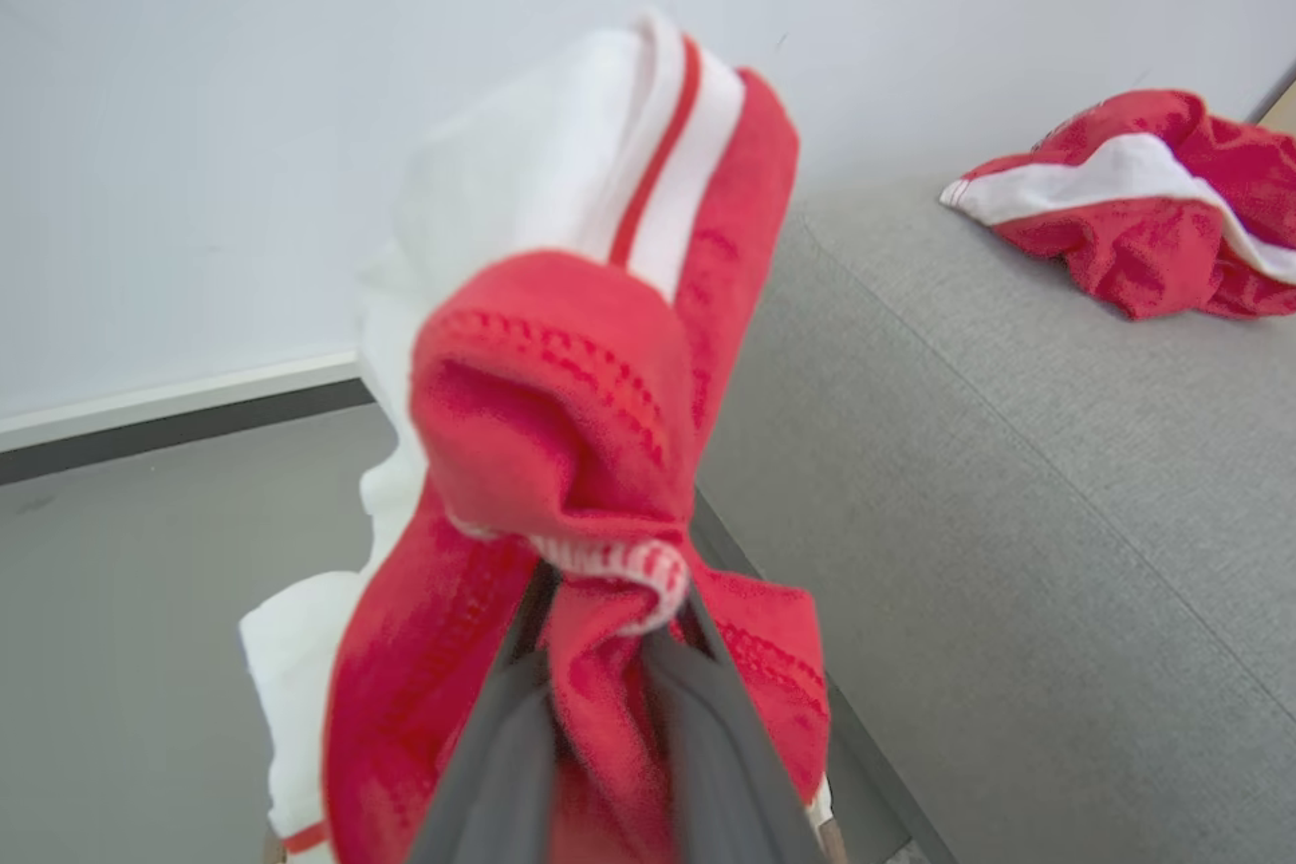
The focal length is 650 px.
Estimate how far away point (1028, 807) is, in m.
0.376
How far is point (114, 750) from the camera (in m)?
0.464
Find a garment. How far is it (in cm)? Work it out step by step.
Pixel: (1163, 192)
Endpoints: (1139, 91), (1139, 318)
Span in the image = 318 - 91 = 227 px
Physical span ≈ 13.3 cm
Depth = focal length * physical span / span in the image = 650 * 13.3 / 227 = 38.1 cm
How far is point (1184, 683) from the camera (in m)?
0.308
